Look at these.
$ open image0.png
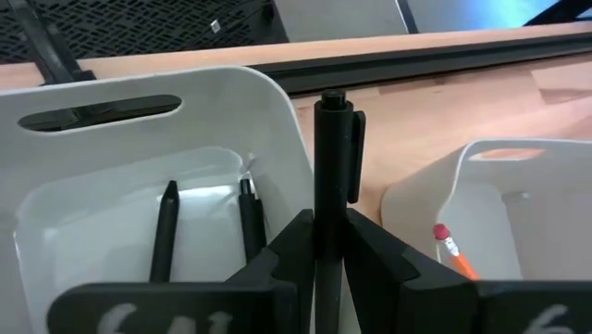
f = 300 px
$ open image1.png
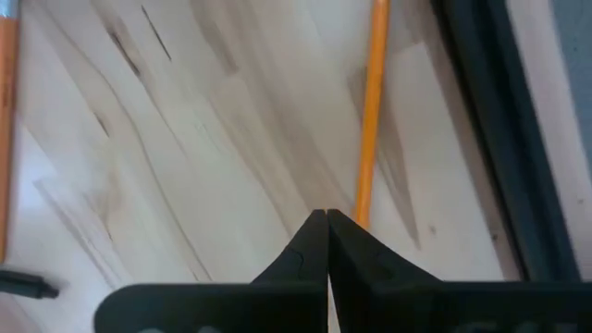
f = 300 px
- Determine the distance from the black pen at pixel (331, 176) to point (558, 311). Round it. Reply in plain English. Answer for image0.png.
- Somewhere around 0.06 m.
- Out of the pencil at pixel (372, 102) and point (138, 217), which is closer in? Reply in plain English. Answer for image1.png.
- The nearer one is the pencil at pixel (372, 102).
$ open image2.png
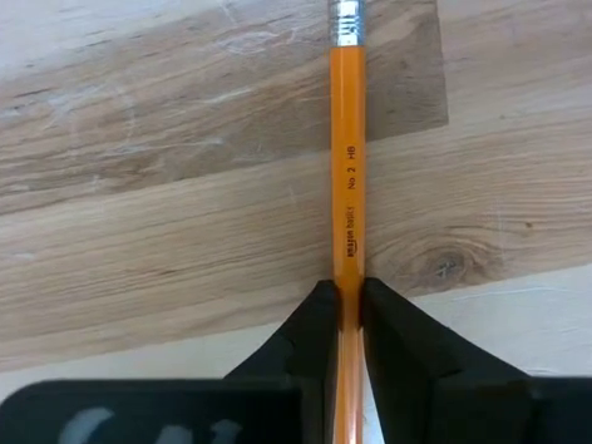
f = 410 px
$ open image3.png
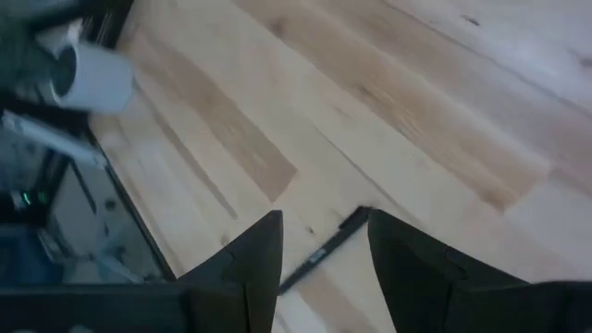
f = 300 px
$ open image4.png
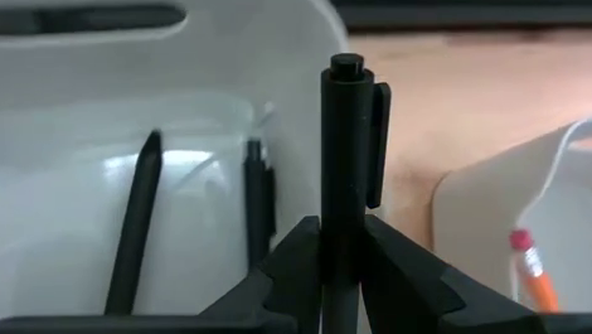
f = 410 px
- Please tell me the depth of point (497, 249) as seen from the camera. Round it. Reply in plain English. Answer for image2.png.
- Point (497, 249) sits about 0.10 m away.
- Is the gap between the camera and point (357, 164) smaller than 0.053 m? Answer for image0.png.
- no
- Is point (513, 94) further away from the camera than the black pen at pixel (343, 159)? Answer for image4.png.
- yes
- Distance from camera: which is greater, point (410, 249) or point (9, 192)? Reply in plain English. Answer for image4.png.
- Point (9, 192), it's more distant.
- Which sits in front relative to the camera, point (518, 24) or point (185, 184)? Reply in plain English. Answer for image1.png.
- Should be point (518, 24).
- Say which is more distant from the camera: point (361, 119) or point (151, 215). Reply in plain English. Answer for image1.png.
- Point (151, 215) is deeper.
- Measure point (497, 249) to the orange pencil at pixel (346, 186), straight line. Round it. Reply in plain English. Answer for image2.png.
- My estimate is 0.04 m.
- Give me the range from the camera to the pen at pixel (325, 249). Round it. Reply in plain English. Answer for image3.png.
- Maybe 0.28 m.
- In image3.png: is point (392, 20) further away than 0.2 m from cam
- yes
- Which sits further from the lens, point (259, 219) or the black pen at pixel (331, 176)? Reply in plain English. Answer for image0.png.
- Point (259, 219), by depth.
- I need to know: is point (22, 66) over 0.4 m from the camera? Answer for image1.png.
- no
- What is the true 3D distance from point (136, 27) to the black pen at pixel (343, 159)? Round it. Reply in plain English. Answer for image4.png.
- 0.09 m
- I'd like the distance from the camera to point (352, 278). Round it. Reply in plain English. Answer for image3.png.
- The camera is 0.26 m from point (352, 278).
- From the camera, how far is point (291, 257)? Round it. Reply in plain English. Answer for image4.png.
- Its depth is about 0.08 m.
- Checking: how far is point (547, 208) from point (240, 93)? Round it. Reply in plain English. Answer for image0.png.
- Roughly 0.24 m.
